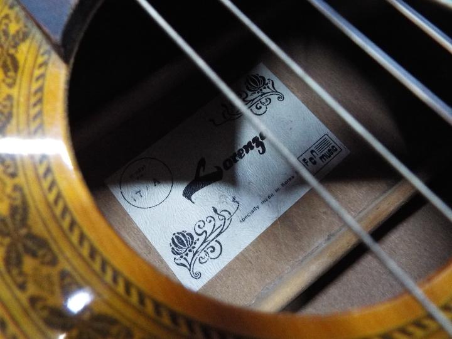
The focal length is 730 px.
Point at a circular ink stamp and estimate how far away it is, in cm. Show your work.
Pixel: (145, 182)
Opposite edges: (121, 194), (170, 171)
Size in pixels = sqrt((170 - 121)^2 + (194 - 171)^2) = 54 px
Real size: about 2.4 cm
Distance = focal length * real size / size in pixels = 730 * 2.4 / 54 = 32.4 cm
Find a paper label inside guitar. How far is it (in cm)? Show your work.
Pixel: (223, 177)
Opposite edges: (147, 238), (307, 110)
Size in pixels = sqrt((307 - 147)^2 + (238 - 110)^2) = 205 px
Real size: about 9.1 cm
Distance = focal length * real size / size in pixels = 730 * 9.1 / 205 = 32.4 cm
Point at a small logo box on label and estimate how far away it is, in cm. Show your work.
Pixel: (319, 154)
Opposite edges: (304, 166), (335, 142)
Size in pixels = sqrt((335 - 304)^2 + (166 - 142)^2) = 39 px
Real size: about 1.7 cm
Distance = focal length * real size / size in pixels = 730 * 1.7 / 39 = 31.8 cm
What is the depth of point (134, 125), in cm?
32.3
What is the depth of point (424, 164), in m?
0.308
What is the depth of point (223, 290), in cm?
30.5
